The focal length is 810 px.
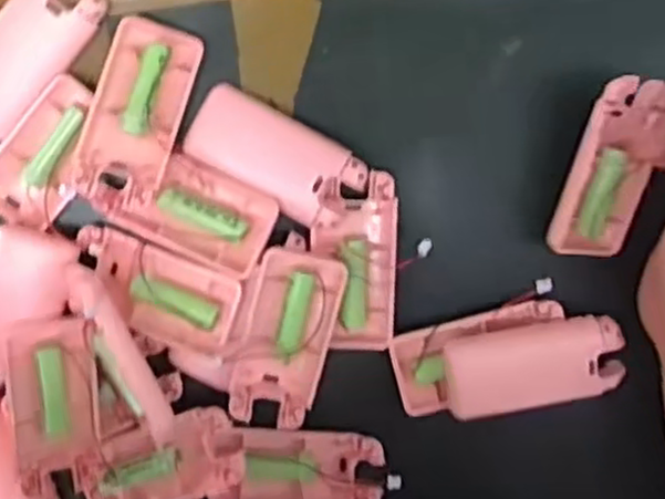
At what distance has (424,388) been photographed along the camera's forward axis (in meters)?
0.458

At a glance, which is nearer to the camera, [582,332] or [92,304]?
[92,304]

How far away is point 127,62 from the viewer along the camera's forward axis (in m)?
0.409

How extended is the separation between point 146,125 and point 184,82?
3.1cm

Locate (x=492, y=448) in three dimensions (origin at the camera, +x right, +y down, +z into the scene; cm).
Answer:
(10.6, 13.2, 57.2)

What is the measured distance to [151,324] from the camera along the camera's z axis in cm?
43.2

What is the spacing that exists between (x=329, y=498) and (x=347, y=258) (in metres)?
0.135

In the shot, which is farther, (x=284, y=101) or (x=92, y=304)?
(x=284, y=101)

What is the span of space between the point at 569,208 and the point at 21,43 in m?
0.294

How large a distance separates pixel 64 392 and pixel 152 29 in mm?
196

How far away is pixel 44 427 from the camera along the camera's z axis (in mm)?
424

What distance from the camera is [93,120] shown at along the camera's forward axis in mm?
409

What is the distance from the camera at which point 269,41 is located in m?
0.431

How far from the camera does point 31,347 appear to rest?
413 mm

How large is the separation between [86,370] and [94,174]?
0.103 meters

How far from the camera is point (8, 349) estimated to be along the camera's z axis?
16.06 inches

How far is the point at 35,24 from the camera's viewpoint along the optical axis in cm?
40.0

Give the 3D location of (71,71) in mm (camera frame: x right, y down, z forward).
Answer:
(-140, -95, 419)

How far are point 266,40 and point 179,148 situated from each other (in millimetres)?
75

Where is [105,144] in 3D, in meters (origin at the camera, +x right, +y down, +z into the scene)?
(-0.118, -0.055, 0.414)
